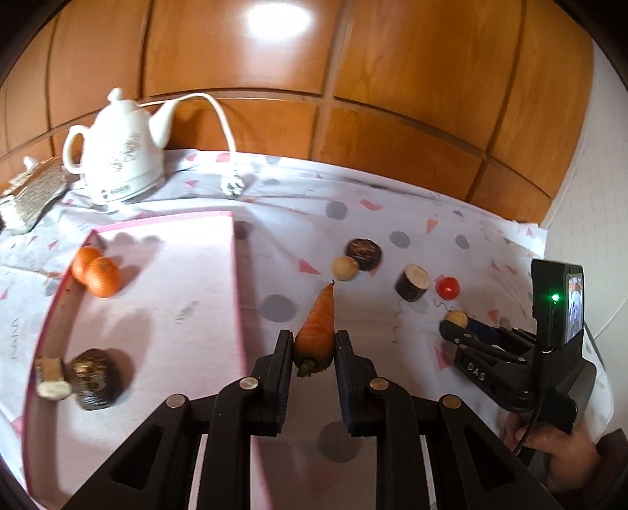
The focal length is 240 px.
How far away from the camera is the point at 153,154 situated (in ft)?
0.93

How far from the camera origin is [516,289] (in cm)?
31.5

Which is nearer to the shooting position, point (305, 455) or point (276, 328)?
point (305, 455)

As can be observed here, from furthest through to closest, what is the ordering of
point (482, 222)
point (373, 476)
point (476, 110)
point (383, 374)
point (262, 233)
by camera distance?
point (482, 222), point (476, 110), point (262, 233), point (383, 374), point (373, 476)

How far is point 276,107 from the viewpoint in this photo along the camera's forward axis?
35.7 cm

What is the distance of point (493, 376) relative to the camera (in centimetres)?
11.8

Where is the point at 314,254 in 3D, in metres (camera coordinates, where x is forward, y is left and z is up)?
(0.266, -0.003, 0.021)

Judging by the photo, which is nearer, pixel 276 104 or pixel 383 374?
pixel 383 374

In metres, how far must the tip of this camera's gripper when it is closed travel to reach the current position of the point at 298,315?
0.07

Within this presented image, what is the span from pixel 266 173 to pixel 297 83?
0.18m

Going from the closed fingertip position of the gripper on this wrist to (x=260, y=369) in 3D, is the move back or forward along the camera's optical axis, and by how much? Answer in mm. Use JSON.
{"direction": "back", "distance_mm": 43}

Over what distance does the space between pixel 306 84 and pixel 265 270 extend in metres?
0.34

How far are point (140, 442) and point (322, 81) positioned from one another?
48.3 cm

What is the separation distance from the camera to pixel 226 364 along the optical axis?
0.514 ft

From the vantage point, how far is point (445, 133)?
38.0 centimetres

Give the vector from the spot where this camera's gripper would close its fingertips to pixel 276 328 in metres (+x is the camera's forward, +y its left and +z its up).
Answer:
(0.059, 0.028, -0.010)

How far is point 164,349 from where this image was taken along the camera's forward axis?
0.499ft

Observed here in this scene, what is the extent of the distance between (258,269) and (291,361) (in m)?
0.15

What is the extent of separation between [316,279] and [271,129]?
320mm

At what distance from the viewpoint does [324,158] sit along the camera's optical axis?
1.421 feet

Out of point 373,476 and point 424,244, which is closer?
point 373,476

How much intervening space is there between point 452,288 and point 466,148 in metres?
0.37

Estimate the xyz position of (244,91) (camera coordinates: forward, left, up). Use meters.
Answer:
(0.331, 0.121, 0.327)

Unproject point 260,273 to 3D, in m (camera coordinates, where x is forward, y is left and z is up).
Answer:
(0.230, 0.050, 0.000)

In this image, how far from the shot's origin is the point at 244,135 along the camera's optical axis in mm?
390

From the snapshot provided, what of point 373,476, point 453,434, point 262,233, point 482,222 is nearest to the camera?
point 453,434

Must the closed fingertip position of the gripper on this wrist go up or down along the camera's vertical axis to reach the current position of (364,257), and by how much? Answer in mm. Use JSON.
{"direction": "up", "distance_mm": 52}
